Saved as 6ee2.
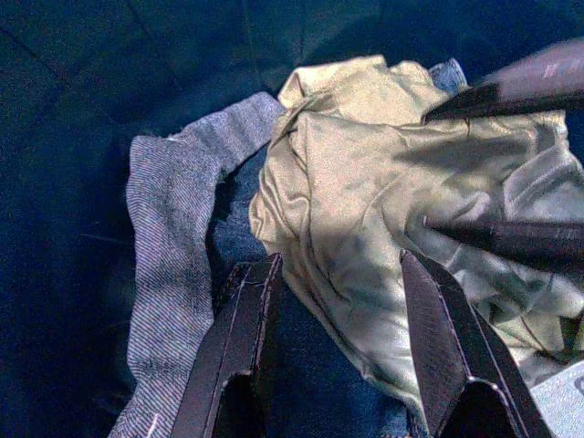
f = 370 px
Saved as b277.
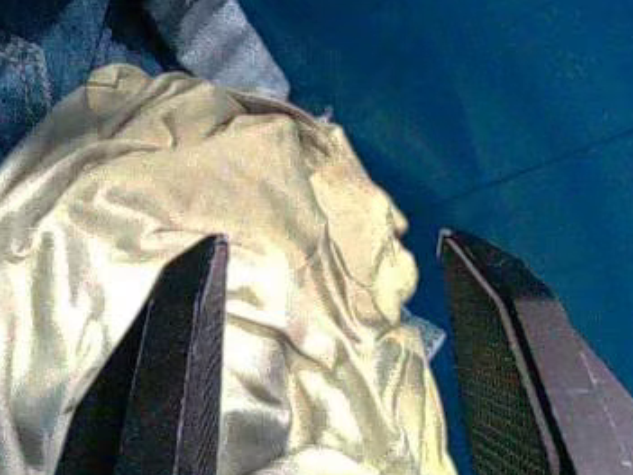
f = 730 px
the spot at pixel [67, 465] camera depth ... 2.9 inches
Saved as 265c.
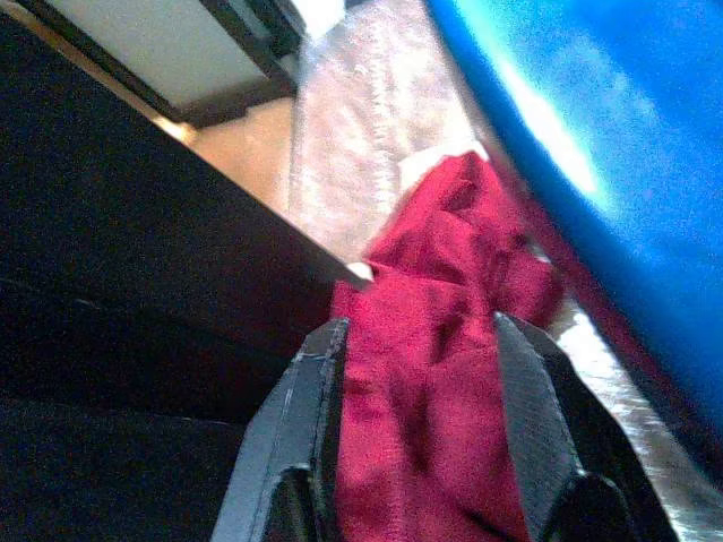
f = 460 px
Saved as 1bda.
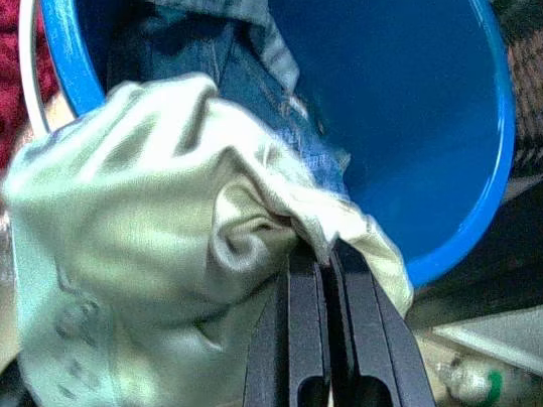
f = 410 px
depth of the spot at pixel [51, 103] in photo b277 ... 8.5 inches
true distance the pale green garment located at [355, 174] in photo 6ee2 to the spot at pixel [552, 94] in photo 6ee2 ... 3.8 inches
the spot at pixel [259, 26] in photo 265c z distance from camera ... 33.3 inches
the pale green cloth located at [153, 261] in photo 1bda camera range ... 4.2 inches
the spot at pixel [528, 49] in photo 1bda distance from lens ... 12.8 inches
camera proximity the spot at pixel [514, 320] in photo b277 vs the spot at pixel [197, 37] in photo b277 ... the spot at pixel [514, 320] in photo b277
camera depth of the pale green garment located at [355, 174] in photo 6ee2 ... 7.9 inches
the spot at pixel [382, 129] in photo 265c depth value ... 28.9 inches
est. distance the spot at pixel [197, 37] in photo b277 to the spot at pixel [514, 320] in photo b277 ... 7.4 inches
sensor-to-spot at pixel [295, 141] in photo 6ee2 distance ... 8.8 inches
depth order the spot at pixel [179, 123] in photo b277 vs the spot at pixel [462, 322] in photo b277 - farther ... the spot at pixel [179, 123] in photo b277
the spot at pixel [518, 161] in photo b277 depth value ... 9.4 inches
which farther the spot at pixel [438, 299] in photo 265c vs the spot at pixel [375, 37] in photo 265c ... the spot at pixel [375, 37] in photo 265c
